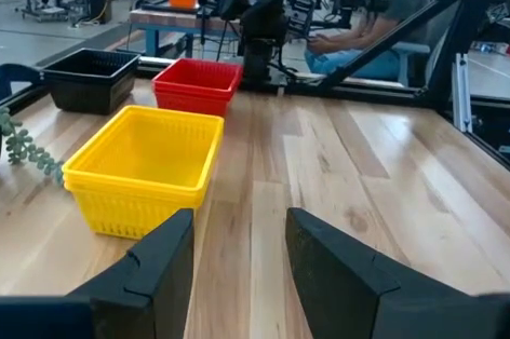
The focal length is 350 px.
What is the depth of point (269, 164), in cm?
45.1
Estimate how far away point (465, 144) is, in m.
0.559
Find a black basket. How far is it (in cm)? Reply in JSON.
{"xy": [89, 77], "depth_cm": 51.1}
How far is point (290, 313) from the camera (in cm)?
25.8
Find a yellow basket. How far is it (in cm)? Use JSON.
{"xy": [135, 184], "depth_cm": 26.7}
